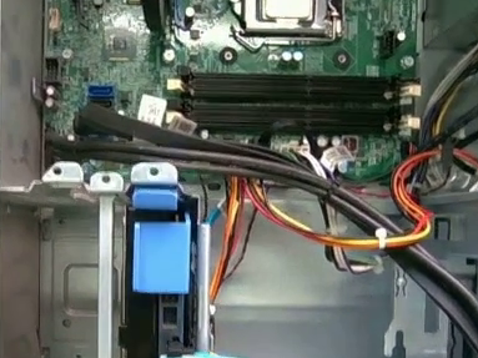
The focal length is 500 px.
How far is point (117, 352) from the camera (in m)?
0.193
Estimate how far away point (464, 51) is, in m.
0.333
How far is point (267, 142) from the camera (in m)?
0.302
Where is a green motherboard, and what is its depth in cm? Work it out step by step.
Position in the image: (101, 43)
Opposite edges: (46, 36), (416, 36)
Span in the image = 416 - 46 = 370 px
Actual span: about 24.5 cm
Distance = focal length * actual span / span in the image = 500 * 24.5 / 370 = 33.1 cm
